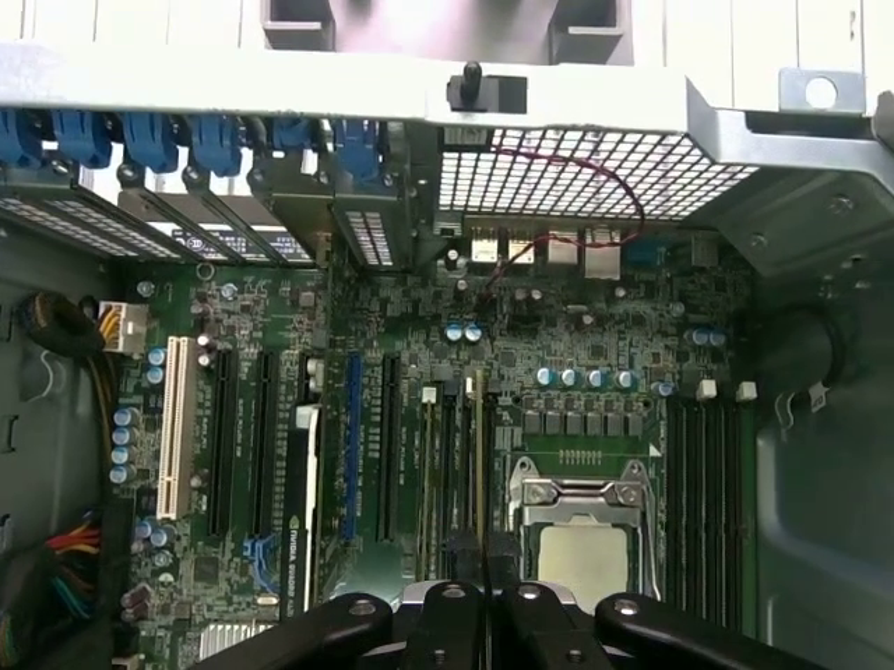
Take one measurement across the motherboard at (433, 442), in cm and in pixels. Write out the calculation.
Real size ~ 31.5 cm
Edges: (113, 467), (750, 419)
Size in the image = sqrt((750 - 113)**2 + (467 - 419)**2) = 639 px
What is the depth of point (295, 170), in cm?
17.2
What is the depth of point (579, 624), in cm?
10.1
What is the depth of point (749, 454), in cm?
28.1
